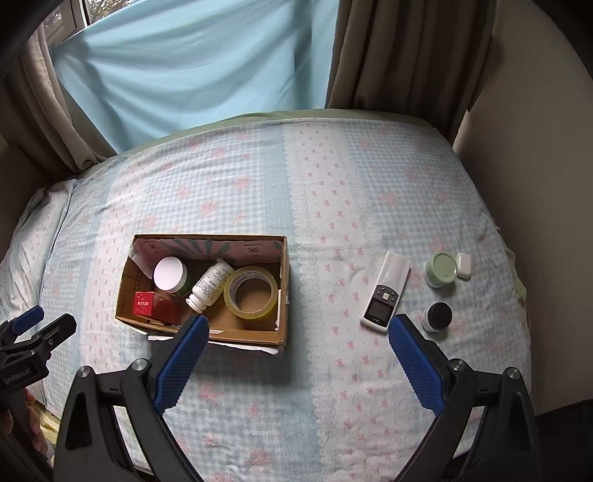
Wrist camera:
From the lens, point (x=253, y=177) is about 22 inches away.
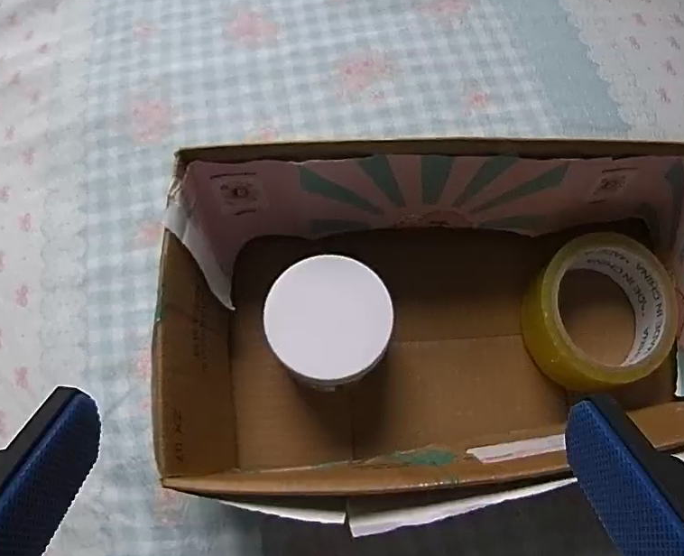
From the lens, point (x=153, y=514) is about 12 inches away.
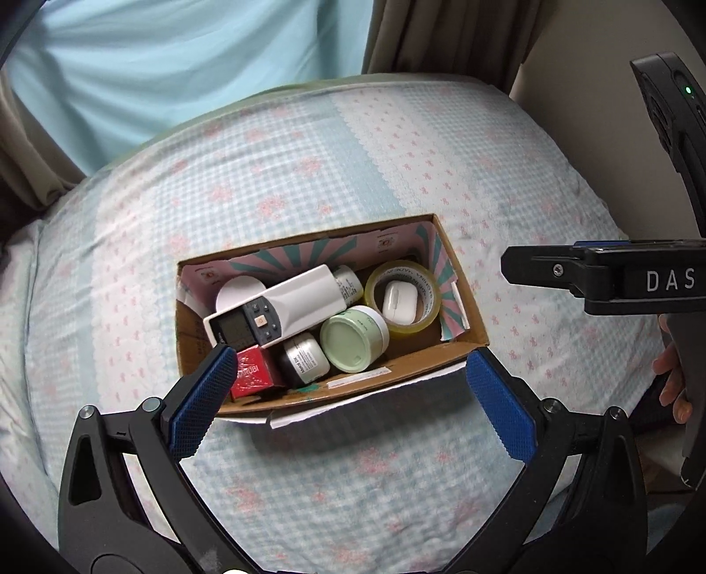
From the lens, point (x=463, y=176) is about 19 inches away.
